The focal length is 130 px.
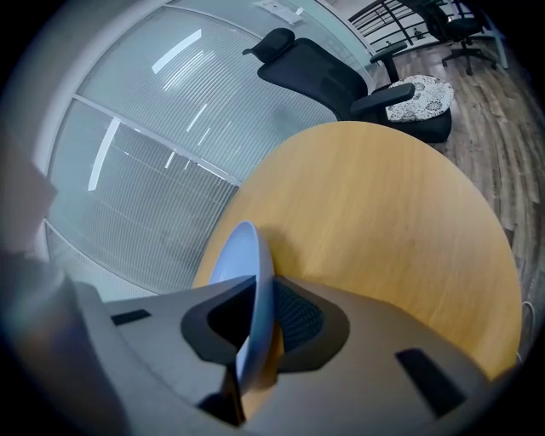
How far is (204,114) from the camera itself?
0.612 metres

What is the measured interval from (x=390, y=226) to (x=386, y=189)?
31 mm

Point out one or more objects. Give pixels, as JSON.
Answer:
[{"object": "plate", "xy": [263, 288]}]

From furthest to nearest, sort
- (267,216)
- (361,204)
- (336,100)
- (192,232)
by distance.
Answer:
(192,232) → (336,100) → (267,216) → (361,204)

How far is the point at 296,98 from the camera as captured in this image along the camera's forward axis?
0.775 m

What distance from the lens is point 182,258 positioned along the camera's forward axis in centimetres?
78.9

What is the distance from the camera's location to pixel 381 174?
0.087 meters

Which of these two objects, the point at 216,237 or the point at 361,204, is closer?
the point at 361,204

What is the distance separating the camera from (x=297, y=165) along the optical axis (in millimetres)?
226

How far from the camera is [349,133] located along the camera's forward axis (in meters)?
0.140

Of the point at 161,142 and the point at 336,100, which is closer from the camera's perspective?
the point at 336,100

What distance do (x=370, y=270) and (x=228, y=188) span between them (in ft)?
2.731

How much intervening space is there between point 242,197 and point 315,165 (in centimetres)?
36.7

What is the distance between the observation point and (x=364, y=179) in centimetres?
10.0

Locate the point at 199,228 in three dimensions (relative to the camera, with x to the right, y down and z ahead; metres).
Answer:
(-0.478, 0.098, 0.792)

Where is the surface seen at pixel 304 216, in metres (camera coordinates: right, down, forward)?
(0.039, 0.003, 0.149)

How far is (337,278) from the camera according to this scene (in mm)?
85

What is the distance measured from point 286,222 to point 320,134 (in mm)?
177
